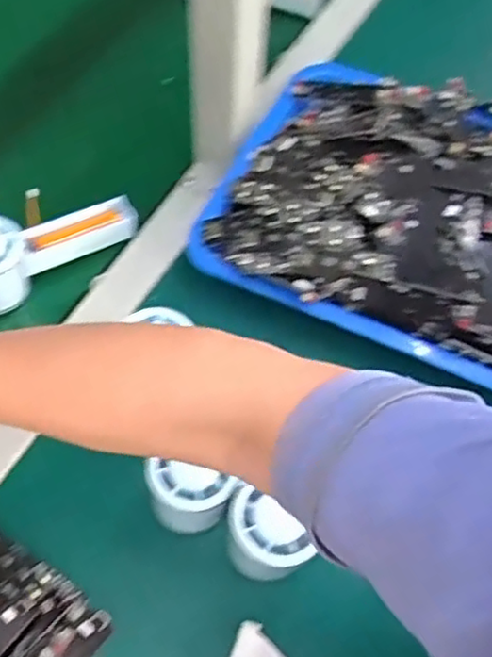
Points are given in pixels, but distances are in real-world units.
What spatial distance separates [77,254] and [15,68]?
0.883ft

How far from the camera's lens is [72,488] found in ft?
1.47

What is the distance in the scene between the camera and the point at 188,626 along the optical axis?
0.42 m

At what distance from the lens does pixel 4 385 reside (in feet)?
1.15

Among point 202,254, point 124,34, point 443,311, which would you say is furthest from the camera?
point 124,34

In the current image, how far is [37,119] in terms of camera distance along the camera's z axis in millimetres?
716

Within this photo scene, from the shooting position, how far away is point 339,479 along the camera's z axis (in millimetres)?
255

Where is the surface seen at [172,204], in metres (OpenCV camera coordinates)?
(-0.068, -0.111, 0.608)

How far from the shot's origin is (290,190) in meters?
0.53

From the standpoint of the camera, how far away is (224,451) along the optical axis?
312mm

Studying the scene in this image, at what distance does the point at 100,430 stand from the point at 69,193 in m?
0.47

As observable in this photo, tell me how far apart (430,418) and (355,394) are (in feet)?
0.10

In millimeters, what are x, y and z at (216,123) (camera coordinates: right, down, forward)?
(-26, -166, 557)

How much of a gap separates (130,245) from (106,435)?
0.27 meters

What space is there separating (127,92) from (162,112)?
0.133 feet

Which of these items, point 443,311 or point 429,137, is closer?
point 443,311

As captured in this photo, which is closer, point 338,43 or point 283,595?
point 283,595

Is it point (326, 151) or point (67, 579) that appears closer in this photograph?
point (67, 579)

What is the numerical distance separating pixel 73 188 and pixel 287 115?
0.874 ft

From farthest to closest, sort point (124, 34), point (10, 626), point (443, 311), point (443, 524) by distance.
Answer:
point (124, 34) > point (443, 311) > point (10, 626) > point (443, 524)

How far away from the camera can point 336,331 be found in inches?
20.18

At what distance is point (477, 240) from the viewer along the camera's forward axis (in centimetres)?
49.6

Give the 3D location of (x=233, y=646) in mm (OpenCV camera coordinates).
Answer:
(-8, 204, 411)
